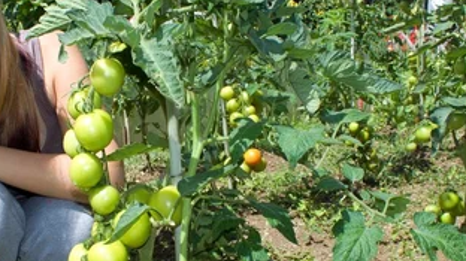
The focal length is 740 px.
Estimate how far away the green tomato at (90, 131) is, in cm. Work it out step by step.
Edge pixels: (94, 110), (94, 153)
Actual size ~ 5.9 cm
Apparent size = 153 - 110 = 43 px
Distance = focal length * actual size / apparent size = 740 * 5.9 / 43 = 101.5 cm
